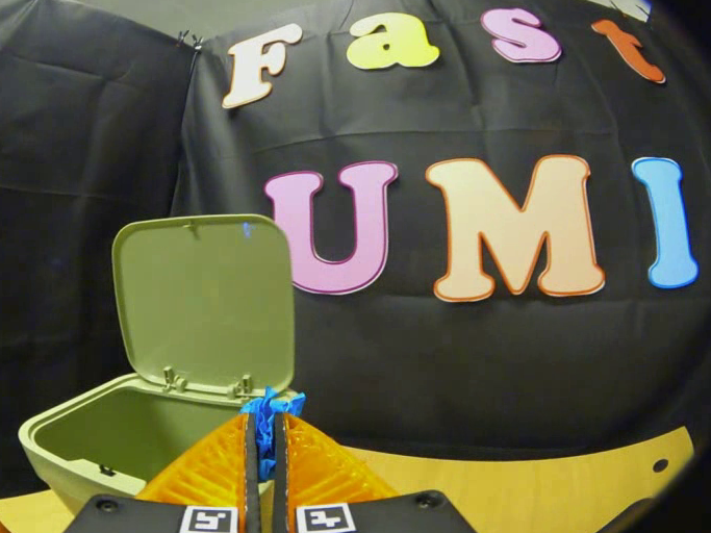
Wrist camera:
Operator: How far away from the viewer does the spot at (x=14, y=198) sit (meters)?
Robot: The camera is 0.529m from the spot at (x=14, y=198).
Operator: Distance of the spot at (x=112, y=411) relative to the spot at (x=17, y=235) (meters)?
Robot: 0.707m
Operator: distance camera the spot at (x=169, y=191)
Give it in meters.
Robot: Somewhere near 0.927m.
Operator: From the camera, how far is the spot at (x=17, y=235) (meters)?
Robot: Approximately 0.538m.
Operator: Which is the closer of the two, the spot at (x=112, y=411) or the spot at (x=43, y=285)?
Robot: Closer: the spot at (x=112, y=411)
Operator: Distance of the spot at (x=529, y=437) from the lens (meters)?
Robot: Around 0.552m.
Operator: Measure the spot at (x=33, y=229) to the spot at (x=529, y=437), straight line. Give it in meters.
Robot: approx 1.270m
